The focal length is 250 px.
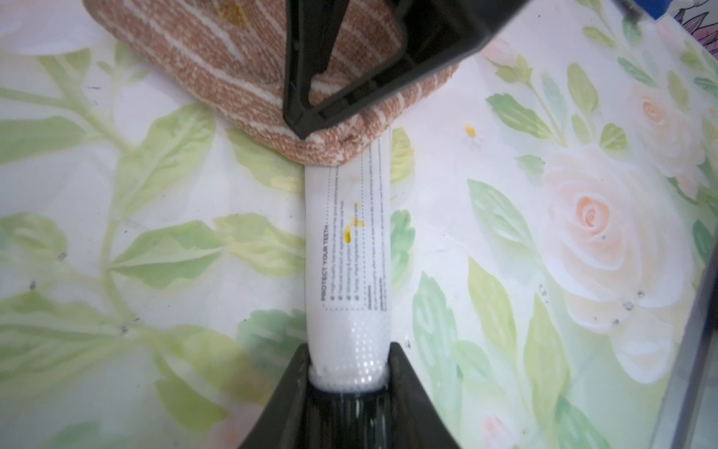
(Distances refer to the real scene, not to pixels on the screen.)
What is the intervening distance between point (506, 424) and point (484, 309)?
44mm

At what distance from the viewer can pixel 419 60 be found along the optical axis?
76 mm

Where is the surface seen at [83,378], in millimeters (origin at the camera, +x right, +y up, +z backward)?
(-87, -48, -81)

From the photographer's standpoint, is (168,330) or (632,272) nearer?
(168,330)

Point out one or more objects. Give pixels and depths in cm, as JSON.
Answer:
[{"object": "white toothpaste tube", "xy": [346, 272], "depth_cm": 9.7}]

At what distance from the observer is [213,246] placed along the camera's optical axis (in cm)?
10.1

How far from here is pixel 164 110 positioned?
0.113m

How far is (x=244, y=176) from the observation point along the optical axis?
112mm

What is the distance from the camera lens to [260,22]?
0.127 m

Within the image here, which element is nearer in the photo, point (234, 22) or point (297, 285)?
point (297, 285)

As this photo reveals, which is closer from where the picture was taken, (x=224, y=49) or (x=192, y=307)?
(x=192, y=307)

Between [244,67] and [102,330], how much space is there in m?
0.113

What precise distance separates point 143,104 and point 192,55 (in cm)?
3.0

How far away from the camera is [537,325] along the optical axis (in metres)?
0.127

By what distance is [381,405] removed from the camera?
3.03 inches

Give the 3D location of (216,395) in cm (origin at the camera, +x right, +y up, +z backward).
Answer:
(-4.7, -5.7, -8.7)

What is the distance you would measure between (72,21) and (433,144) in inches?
7.24

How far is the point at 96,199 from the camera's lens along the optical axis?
0.096m
